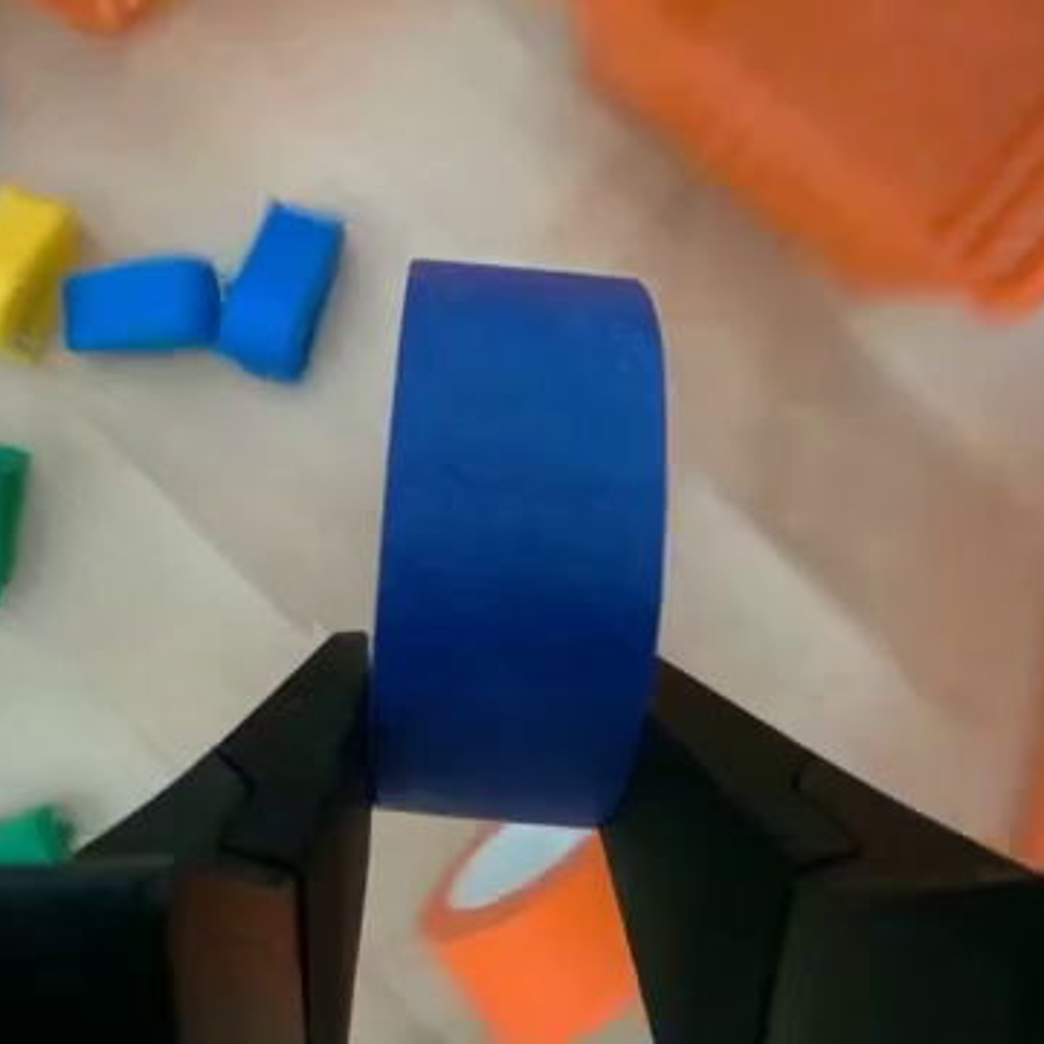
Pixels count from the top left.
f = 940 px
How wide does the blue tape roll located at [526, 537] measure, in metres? 0.024 metres.
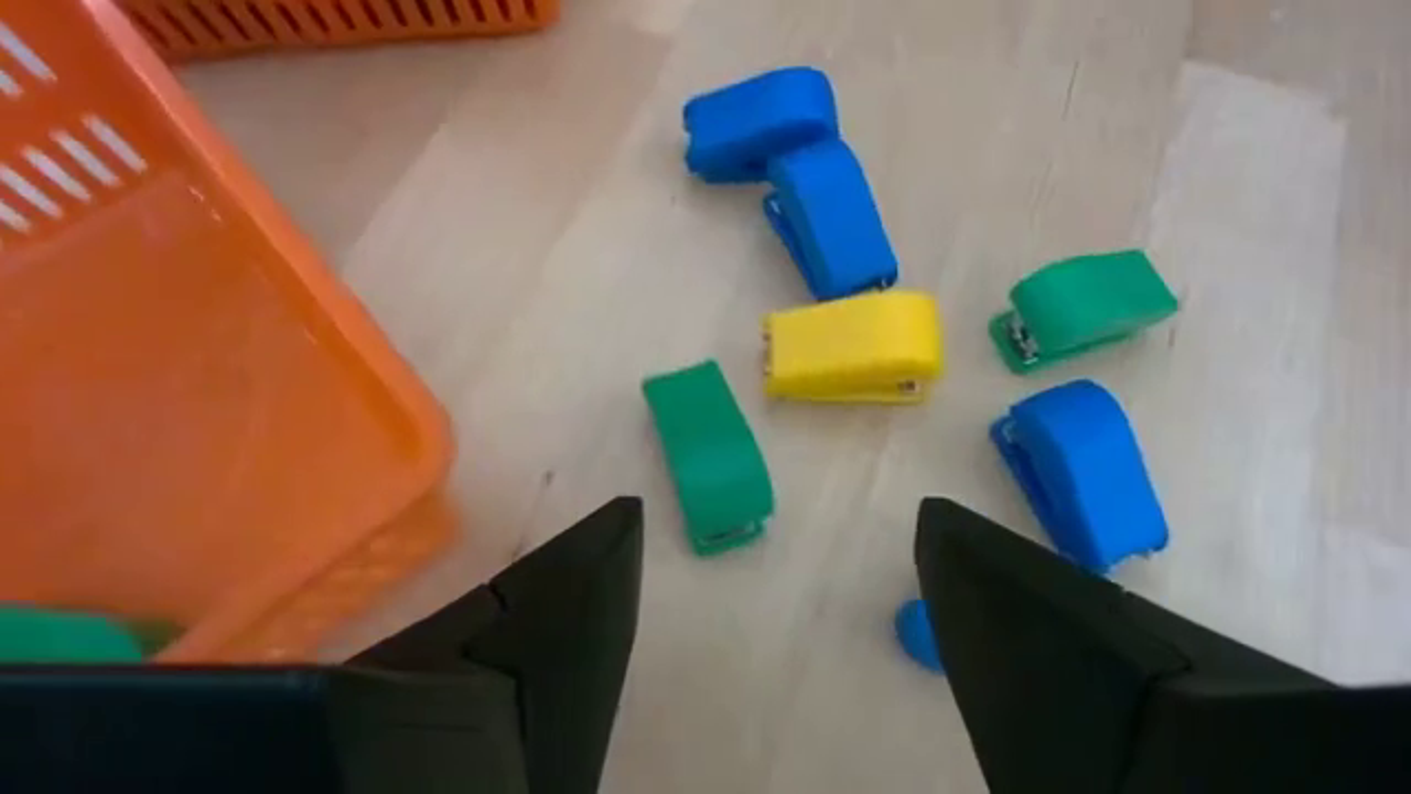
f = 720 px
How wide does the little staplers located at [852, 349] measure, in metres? 0.025 metres.
